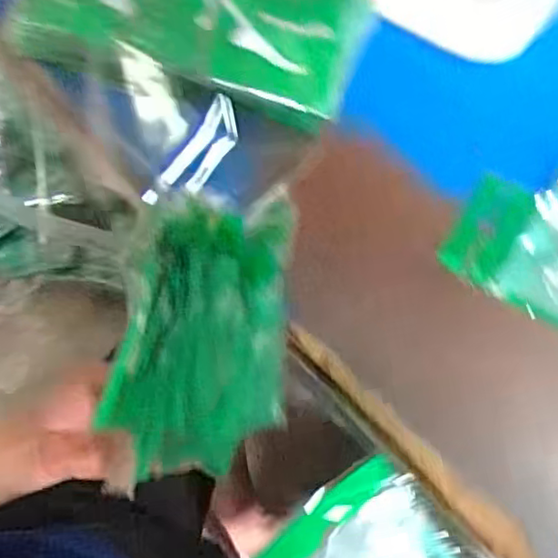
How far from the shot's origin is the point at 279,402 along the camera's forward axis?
35.2 centimetres

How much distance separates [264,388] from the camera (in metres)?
0.354

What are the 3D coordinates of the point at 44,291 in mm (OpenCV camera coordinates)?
(-468, 36, 1314)

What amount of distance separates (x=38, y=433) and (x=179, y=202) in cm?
19.7

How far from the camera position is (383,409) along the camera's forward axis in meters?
0.412

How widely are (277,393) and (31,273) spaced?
1076 mm

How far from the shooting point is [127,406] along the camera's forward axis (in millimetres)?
358

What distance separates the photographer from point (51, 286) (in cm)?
131.1

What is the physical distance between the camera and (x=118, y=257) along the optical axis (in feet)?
4.250

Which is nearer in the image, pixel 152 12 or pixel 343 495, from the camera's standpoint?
pixel 343 495

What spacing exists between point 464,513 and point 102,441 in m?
0.254

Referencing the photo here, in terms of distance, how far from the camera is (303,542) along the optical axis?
0.354 metres

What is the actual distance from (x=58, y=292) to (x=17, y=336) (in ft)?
0.415

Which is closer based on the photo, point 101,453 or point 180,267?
point 180,267

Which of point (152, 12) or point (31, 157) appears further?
point (31, 157)

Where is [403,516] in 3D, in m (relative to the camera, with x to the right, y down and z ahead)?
(0.080, 0.152, 0.367)

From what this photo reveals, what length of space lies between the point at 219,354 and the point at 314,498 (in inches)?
4.09

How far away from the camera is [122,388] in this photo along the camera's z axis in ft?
1.184

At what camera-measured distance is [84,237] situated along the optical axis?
1301mm

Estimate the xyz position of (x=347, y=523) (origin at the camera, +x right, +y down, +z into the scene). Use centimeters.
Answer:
(4.3, 15.1, 35.9)

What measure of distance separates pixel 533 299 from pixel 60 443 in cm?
36.0

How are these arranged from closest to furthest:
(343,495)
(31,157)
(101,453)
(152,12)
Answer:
1. (343,495)
2. (101,453)
3. (152,12)
4. (31,157)

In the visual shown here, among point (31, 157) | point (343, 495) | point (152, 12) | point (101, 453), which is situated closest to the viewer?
point (343, 495)
